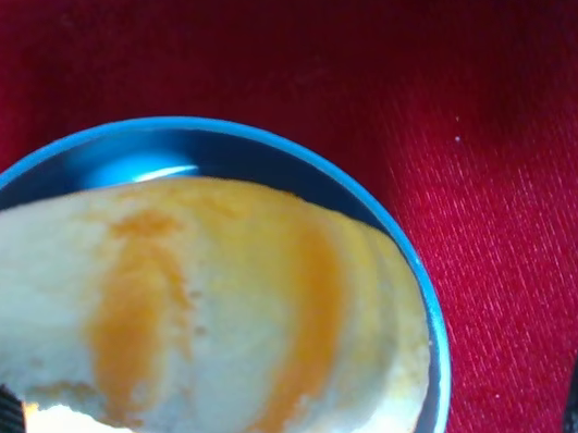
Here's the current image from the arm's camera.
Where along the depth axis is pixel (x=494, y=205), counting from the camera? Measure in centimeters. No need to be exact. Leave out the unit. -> 19
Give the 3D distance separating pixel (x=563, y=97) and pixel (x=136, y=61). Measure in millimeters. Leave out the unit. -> 120
